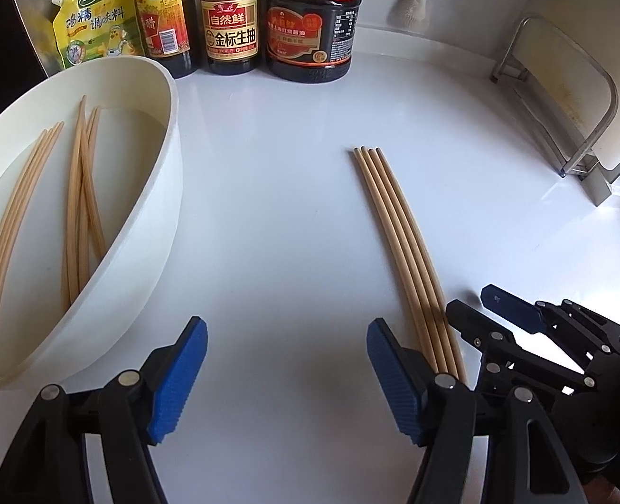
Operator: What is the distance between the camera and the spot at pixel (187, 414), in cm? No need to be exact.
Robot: 14
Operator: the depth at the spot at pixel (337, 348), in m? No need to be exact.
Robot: 0.17
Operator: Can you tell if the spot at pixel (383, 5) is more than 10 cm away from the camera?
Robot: Yes.
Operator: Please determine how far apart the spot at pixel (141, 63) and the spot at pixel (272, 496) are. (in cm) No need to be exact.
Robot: 32
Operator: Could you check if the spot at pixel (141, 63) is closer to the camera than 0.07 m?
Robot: No.
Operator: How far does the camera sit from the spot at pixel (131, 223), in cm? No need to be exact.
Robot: 10
